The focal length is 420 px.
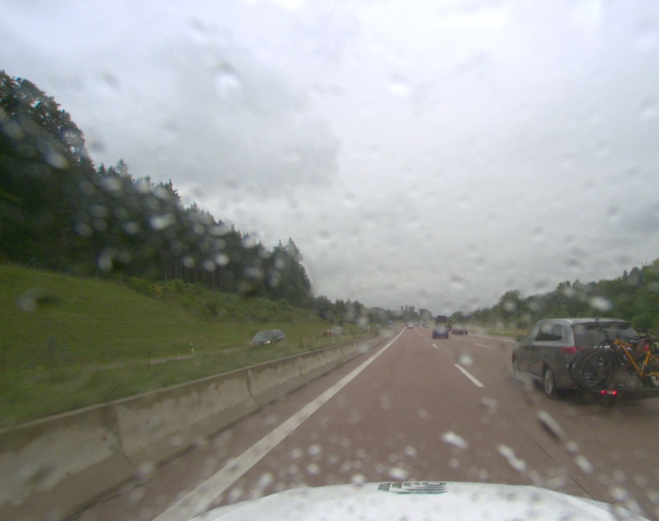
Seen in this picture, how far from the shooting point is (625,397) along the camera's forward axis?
15.5 feet

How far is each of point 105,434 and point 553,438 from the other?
515 cm

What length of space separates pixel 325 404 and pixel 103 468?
4.50 meters

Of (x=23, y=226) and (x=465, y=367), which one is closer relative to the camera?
(x=465, y=367)

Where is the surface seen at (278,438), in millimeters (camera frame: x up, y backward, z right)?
(-2450, -5763, -683)

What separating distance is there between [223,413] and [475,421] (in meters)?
3.95

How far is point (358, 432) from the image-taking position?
18.9ft

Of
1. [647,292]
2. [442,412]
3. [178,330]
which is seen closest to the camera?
[442,412]

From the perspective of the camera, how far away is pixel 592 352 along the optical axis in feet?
18.8

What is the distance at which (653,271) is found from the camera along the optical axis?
43.1 metres

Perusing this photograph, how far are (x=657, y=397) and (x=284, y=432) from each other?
17.2 ft

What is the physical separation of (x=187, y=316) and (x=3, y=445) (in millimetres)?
67517

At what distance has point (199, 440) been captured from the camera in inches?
224

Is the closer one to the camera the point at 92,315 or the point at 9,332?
the point at 9,332

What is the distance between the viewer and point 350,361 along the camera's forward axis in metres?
18.0

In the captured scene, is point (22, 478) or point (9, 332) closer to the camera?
point (22, 478)

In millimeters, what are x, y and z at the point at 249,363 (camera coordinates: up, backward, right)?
(-2067, -8649, -1537)

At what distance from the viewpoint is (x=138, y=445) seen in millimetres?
4819

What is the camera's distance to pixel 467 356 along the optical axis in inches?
761

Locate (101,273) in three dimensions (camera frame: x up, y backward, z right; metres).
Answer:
(-3.02, -79.71, -37.39)

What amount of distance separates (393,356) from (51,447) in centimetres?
1784

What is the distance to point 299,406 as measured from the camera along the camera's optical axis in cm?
812

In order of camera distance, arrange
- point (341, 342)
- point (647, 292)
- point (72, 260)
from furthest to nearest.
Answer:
point (72, 260) → point (647, 292) → point (341, 342)
